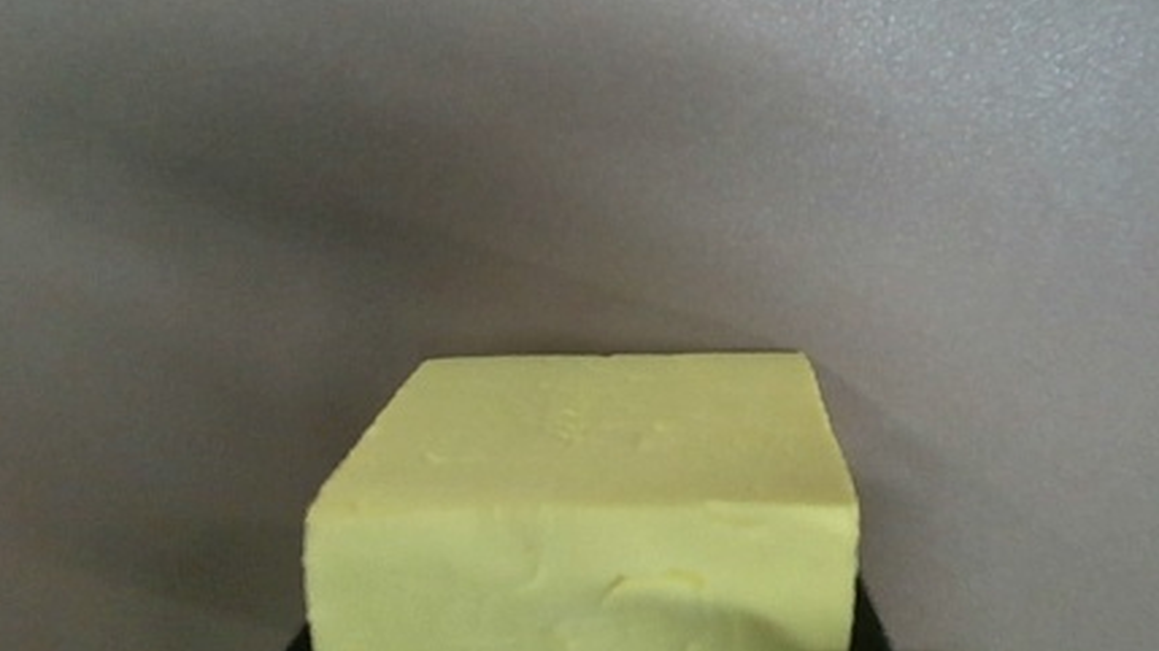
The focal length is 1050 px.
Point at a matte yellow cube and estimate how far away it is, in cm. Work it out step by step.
Position in the image: (579, 563)
Opposite edges: (309, 601), (852, 601)
Apparent size = 852 - 309 = 543 px
Actual size ≈ 6.0 cm
Depth = focal length * actual size / apparent size = 1050 * 6.0 / 543 = 11.6 cm
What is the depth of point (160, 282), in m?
0.165
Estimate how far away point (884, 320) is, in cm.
16.5
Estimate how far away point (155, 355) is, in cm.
16.7
